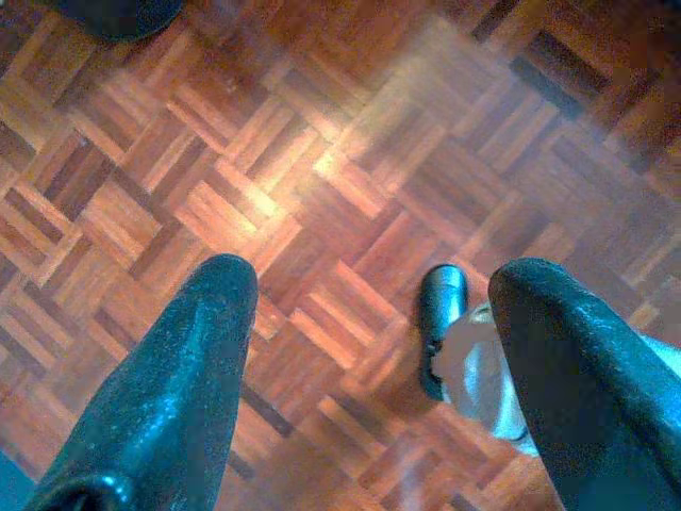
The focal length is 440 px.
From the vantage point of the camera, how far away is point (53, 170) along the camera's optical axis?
2.323 ft

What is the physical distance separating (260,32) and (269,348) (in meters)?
0.494

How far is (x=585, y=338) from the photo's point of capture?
0.219 ft

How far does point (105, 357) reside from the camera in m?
0.713

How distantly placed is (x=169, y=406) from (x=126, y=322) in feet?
2.409

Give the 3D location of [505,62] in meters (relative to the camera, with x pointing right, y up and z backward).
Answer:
(0.248, 0.291, -0.641)

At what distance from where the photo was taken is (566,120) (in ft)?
2.089

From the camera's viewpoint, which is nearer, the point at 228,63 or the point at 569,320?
the point at 569,320

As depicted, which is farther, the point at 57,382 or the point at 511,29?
the point at 57,382

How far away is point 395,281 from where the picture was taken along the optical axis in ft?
2.165

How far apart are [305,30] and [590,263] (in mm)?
558

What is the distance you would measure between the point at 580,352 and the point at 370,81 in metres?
0.654

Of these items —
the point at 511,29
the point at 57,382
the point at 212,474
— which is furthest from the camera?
the point at 57,382

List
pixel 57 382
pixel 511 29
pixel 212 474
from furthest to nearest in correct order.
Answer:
1. pixel 57 382
2. pixel 511 29
3. pixel 212 474

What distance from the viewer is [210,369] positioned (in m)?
0.066

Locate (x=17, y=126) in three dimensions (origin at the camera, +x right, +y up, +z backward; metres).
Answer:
(-0.534, 0.216, -0.711)

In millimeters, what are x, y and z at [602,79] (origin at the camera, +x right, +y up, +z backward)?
(386, 261, -628)

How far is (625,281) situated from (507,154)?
0.260 m

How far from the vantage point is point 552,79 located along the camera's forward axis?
63.6 centimetres

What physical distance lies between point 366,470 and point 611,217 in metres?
0.537

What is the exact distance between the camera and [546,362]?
7.8cm

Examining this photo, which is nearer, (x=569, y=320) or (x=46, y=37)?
(x=569, y=320)

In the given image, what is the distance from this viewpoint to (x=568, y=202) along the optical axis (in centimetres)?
64.0
